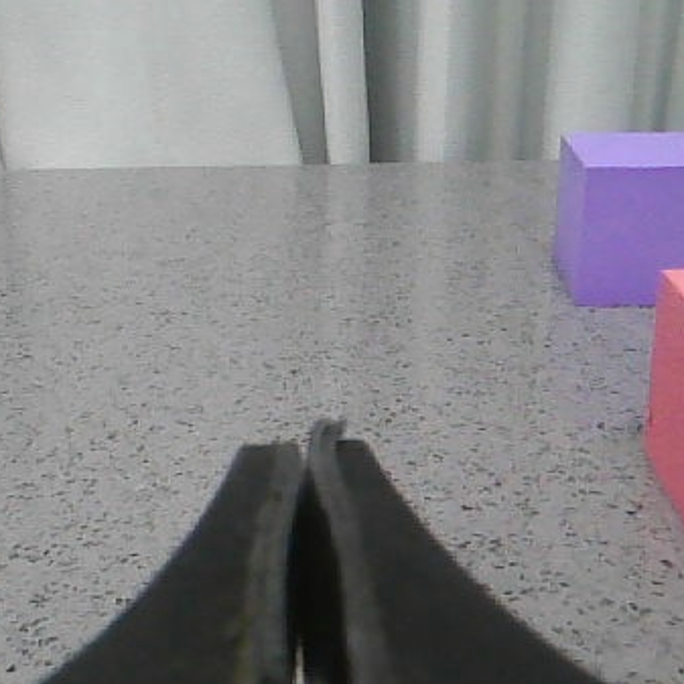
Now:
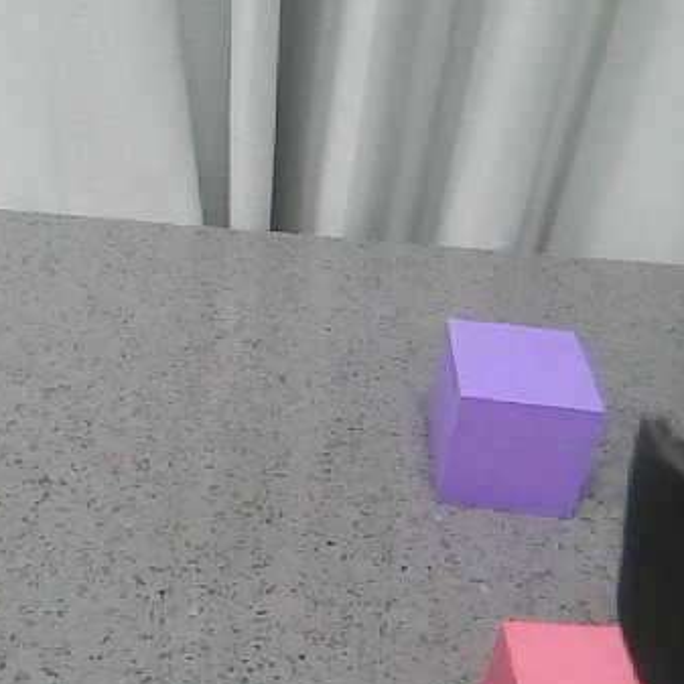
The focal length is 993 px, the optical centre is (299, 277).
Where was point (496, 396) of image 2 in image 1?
[623, 164]
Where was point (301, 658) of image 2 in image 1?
[446, 405]
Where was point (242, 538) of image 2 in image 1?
[372, 336]
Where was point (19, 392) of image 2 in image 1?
[135, 267]
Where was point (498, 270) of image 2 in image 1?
hidden
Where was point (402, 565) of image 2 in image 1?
[545, 344]
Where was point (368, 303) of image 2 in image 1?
[478, 196]
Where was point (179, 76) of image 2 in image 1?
[268, 14]
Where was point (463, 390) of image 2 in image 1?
[588, 164]
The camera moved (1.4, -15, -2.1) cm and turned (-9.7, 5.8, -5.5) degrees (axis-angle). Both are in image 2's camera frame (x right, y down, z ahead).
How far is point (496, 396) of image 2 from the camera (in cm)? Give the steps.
In image 1: (623, 164)
Lens distortion: small
Without the rotation = (623, 164) rotated by (9.7, -5.8, 5.5) degrees = (541, 22)
Disparity in y = 22 - 396 = -374 px
Pixels from centre = 22 - 277 = -255 px
Depth = (focal length * move down - pixels from centre * move ahead) / disparity = (993 * (-15) - (-255) * (-2.1)) / (-374) = (-14895 - 535.5) / (-374) = -15430.5 / (-374) = 41.3 cm
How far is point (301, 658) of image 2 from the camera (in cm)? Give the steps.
In image 1: (446, 405)
Lens distortion: small
Without the rotation = (446, 405) rotated by (9.7, -5.8, 5.5) degrees = (339, 244)
Disparity in y = 244 - 658 = -414 px
Pixels from centre = 244 - 277 = -33 px
Depth = (focal length * move down - pixels from centre * move ahead) / disparity = (993 * (-15) - (-33) * (-2.1)) / (-414) = (-14895 - 69.3) / (-414) = -14964.3 / (-414) = 36.1 cm
